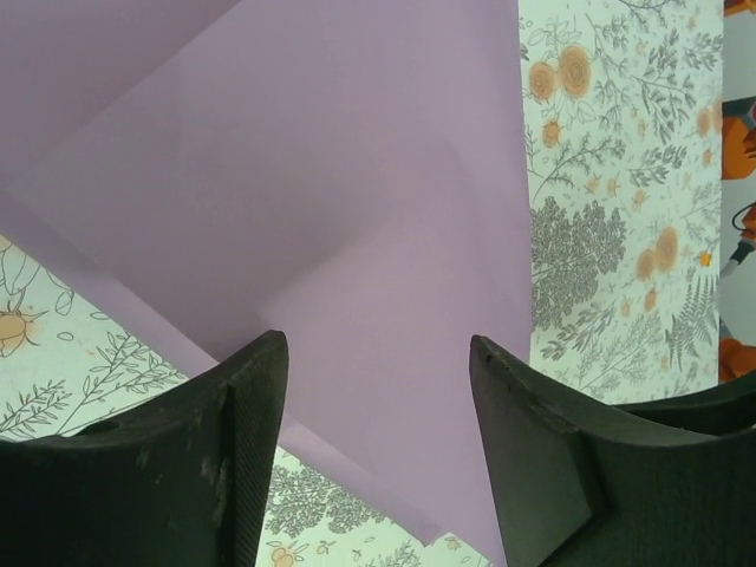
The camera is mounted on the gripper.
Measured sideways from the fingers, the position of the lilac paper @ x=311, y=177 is 3.0 centimeters to the left.
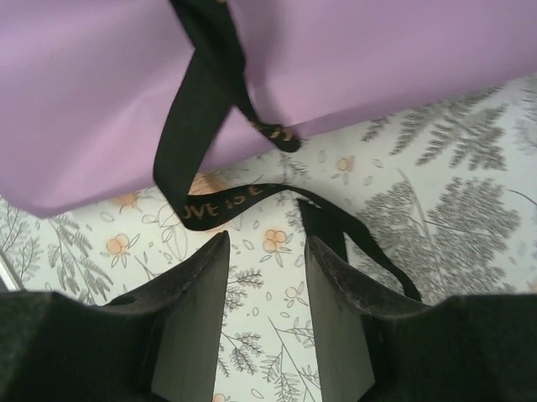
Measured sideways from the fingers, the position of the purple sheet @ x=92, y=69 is 8.3 centimeters to the left.
